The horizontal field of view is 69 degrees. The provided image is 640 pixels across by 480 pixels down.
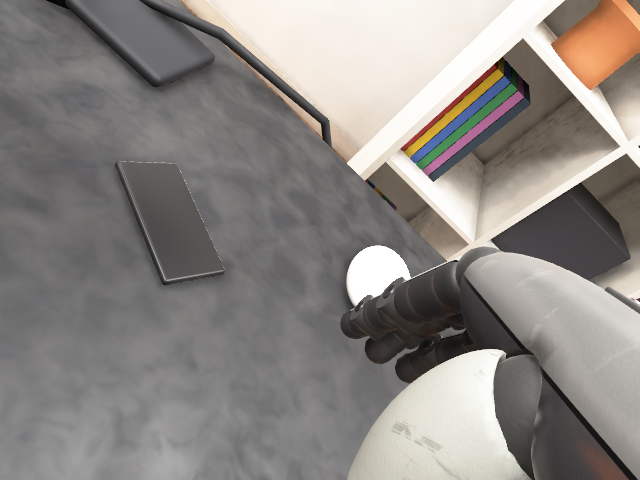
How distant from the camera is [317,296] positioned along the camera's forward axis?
55.0 centimetres

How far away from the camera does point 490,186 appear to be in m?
1.694

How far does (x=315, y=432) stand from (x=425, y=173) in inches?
46.34

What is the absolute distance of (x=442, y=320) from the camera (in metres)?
0.162

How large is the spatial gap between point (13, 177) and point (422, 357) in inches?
15.08

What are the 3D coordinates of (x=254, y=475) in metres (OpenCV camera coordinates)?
(-0.054, 0.195, 0.386)

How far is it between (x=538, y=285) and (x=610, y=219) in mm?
1706

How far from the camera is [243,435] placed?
39.9cm

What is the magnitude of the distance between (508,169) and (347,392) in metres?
1.407

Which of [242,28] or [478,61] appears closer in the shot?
[478,61]

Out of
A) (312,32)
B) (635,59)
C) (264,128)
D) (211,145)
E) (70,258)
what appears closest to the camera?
(70,258)

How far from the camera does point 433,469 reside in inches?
2.81

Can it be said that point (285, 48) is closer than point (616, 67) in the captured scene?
No

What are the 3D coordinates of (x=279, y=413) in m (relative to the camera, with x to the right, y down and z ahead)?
(-0.037, 0.161, 0.433)

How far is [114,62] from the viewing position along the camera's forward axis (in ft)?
1.799

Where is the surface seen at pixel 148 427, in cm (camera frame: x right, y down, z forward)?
(-13.0, 14.2, 35.5)

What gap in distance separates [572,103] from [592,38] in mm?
508

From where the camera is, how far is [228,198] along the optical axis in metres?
0.545

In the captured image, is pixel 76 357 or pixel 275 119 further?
pixel 275 119

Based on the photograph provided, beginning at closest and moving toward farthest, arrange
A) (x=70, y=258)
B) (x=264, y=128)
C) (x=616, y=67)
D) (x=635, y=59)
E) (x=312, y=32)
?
1. (x=70, y=258)
2. (x=264, y=128)
3. (x=616, y=67)
4. (x=635, y=59)
5. (x=312, y=32)

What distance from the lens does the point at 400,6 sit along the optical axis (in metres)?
1.885

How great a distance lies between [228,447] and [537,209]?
1.210 metres

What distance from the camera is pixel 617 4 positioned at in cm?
114.1
